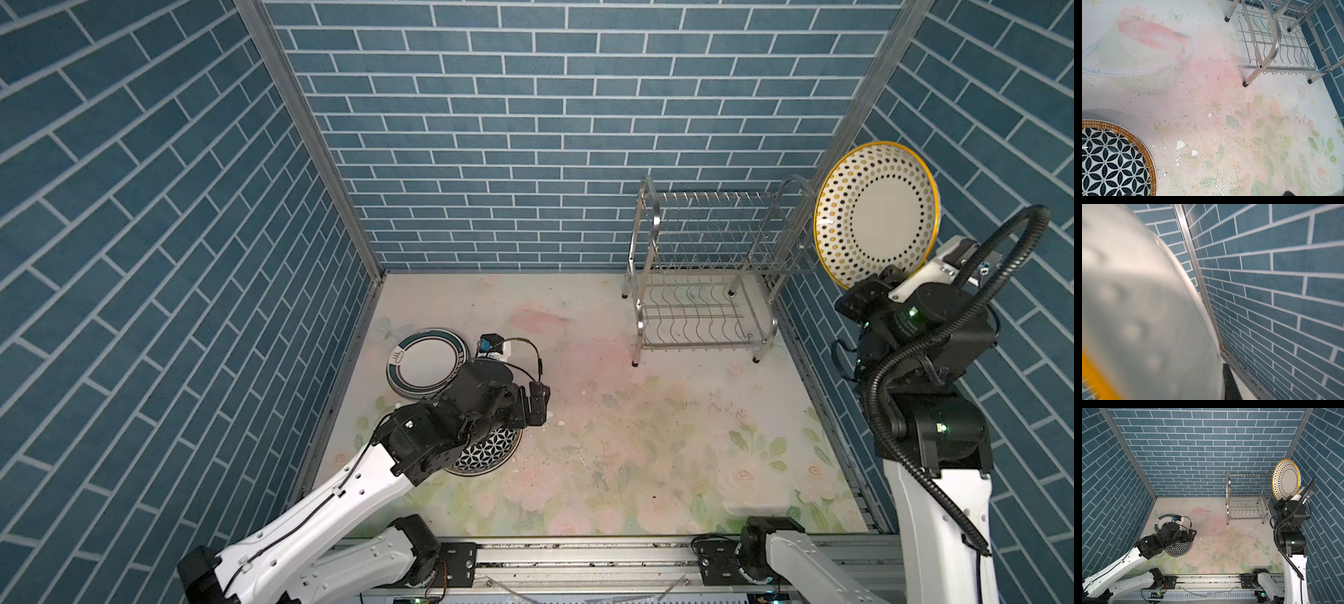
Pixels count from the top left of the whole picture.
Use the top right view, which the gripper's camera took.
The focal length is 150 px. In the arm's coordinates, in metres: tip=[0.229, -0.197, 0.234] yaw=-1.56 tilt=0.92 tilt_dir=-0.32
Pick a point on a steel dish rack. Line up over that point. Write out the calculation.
Steel dish rack: at (1275, 42)
Going straight down, the gripper lands at: (1161, 181)
Error right in the picture ≈ 0.187 m
Error up in the picture ≈ 0.254 m
Picture right, in the arm's axes = (cos(yaw), sin(yaw)) = (cos(-1.56), sin(-1.56)) = (0.011, -1.000)
Picture up, in the arm's axes = (-sin(yaw), cos(yaw)) = (1.000, 0.011)
Move = error right · picture right + error up · picture up = 0.187 · (0.011, -1.000) + 0.254 · (1.000, 0.011) = (0.256, -0.184) m
New position = tip + move = (0.229, -0.197) + (0.256, -0.184) = (0.485, -0.381) m
Length of the move = √(0.256² + (-0.184)²) = 0.315 m
Lined up to begin with (within 0.02 m)? 0.315 ≥ 0.02, so no
